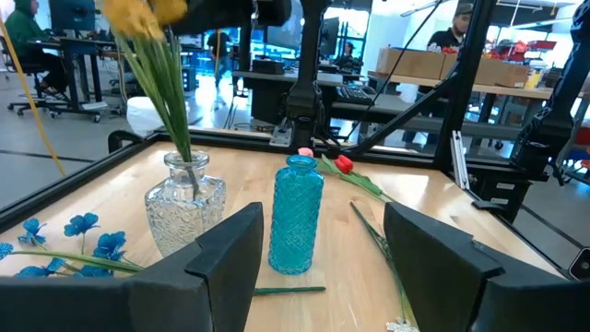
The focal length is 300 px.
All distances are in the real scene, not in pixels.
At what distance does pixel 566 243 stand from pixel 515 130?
3.124 ft

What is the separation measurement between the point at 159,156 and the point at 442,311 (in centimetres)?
68.2

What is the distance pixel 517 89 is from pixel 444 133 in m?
2.058

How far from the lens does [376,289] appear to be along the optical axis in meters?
0.341

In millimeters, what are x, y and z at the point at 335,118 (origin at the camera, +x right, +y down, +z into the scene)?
(164, -220, 1301)

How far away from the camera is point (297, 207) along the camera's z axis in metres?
0.317

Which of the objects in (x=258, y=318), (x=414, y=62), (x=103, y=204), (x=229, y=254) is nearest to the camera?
(x=229, y=254)

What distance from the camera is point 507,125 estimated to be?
100.16 inches

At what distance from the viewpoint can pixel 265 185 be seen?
57.8cm

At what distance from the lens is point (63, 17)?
3634 millimetres

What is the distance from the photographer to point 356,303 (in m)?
0.317

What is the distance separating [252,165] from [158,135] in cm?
28.1

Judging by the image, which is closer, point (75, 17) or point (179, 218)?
point (179, 218)

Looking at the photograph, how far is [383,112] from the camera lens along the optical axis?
125.0 centimetres

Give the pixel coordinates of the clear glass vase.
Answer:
(185, 198)

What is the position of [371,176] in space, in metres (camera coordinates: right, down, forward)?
(0.171, 0.017, 0.686)

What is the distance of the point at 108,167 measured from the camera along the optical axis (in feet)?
1.865

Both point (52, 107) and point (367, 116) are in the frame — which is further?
point (52, 107)
